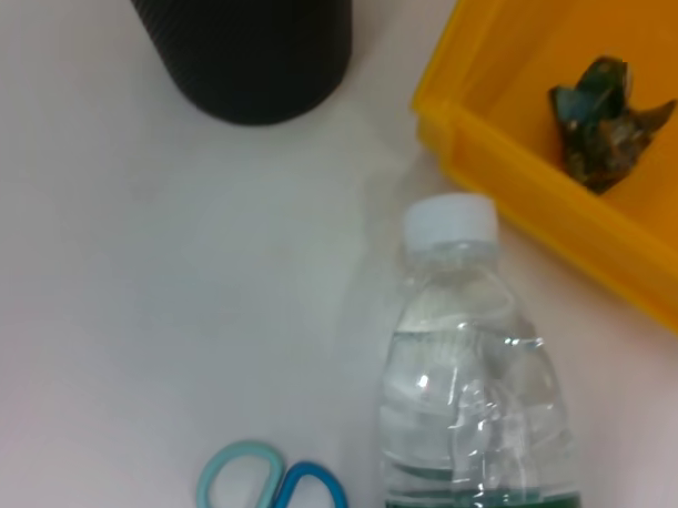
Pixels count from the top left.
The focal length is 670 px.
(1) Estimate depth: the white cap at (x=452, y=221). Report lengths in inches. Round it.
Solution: The camera is 9 in from the white cap at (x=452, y=221).
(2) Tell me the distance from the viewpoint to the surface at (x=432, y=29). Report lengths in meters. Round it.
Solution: That's 0.29 m.
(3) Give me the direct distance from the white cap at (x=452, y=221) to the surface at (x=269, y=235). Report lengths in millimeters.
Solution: Straight line: 77 mm.
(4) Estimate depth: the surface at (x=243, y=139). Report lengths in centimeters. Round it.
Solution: That's 28 cm.
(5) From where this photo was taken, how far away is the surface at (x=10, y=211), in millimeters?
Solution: Roughly 268 mm from the viewpoint.
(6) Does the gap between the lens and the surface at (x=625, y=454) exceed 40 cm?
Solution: nope
